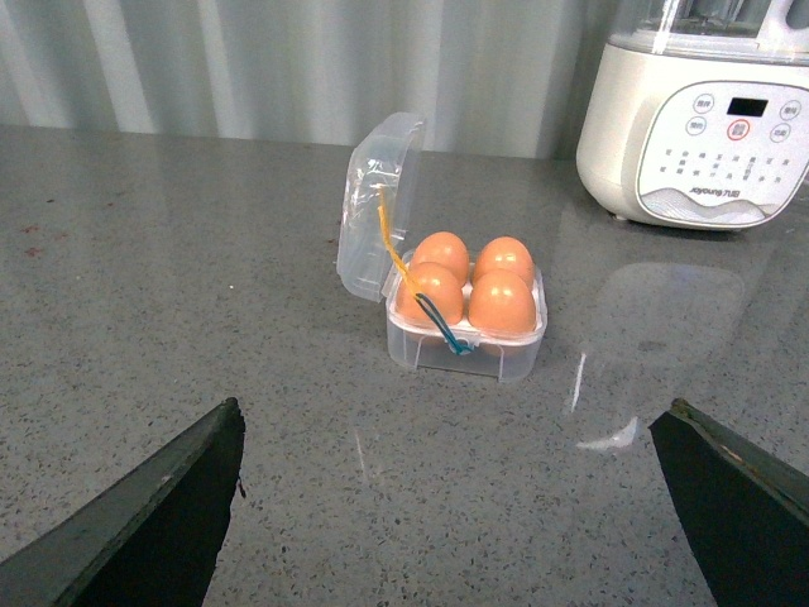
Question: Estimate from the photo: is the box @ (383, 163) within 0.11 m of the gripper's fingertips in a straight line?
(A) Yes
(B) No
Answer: B

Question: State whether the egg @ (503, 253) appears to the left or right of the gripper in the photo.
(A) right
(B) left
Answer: A

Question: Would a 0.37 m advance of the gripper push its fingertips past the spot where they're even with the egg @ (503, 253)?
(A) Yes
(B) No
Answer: A

